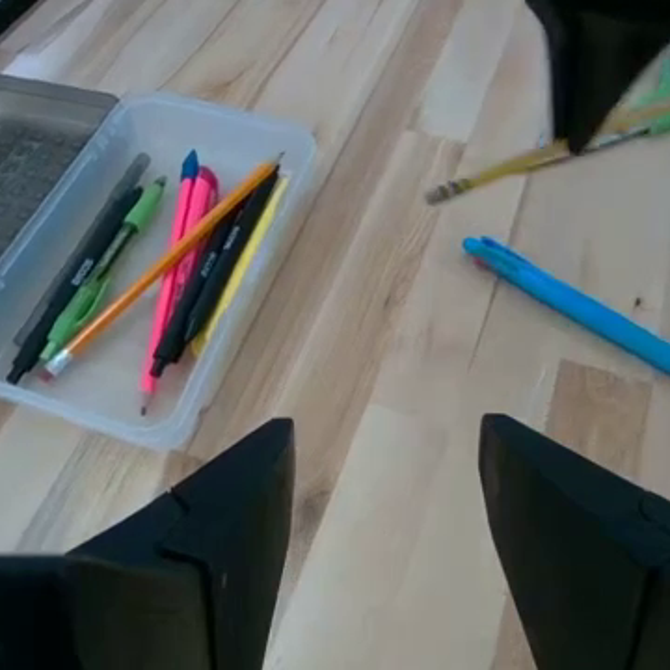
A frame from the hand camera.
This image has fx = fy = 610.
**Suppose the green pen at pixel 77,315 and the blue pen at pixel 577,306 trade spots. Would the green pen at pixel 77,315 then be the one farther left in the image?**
no

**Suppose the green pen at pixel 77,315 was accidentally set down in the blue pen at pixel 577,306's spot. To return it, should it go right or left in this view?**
left

